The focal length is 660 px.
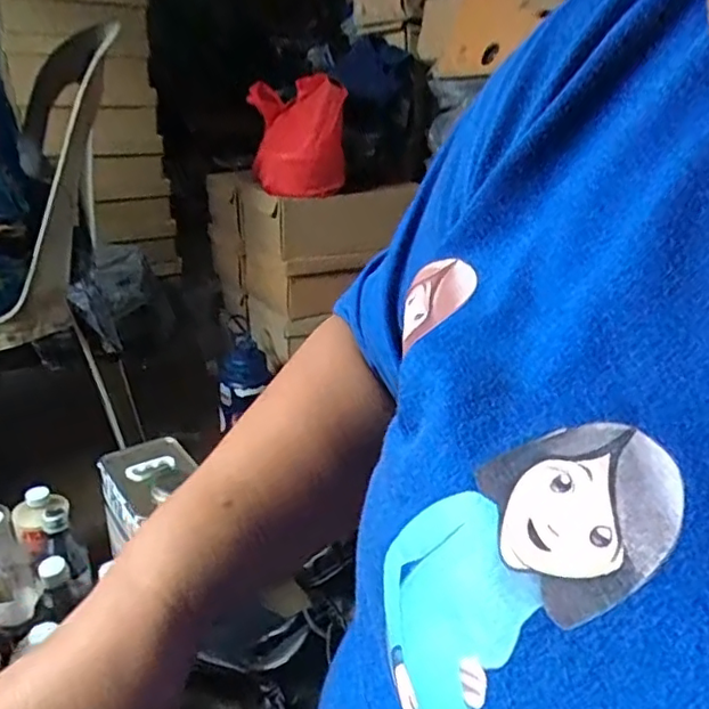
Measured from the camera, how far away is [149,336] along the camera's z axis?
5.049 ft

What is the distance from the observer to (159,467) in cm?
87.7

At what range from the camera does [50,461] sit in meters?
1.412

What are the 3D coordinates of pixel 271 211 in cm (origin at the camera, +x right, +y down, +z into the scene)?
(-13.5, -23.4, 107.6)

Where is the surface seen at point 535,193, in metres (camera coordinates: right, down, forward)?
(0.056, -0.050, 0.205)

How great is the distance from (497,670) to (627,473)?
52 millimetres

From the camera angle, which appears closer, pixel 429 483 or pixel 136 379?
pixel 429 483

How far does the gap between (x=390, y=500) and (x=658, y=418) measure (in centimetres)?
7.6

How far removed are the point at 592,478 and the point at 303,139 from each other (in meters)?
0.998

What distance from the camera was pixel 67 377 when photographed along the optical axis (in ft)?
5.151

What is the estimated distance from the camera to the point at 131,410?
1163 mm

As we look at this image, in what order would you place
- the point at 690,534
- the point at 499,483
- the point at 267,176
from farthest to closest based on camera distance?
1. the point at 267,176
2. the point at 499,483
3. the point at 690,534

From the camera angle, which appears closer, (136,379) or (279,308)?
(279,308)

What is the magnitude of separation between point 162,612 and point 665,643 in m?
0.181

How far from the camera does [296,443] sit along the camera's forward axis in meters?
0.313

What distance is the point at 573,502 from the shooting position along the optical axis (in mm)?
151

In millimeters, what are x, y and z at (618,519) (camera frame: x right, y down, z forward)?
(58, 36, 144)

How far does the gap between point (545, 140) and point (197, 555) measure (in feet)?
0.654

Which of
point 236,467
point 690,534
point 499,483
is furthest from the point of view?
point 236,467

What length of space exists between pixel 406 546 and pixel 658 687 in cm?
6.6

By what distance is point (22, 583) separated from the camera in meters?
0.867

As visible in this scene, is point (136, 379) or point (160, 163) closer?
point (136, 379)

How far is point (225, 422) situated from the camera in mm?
1097
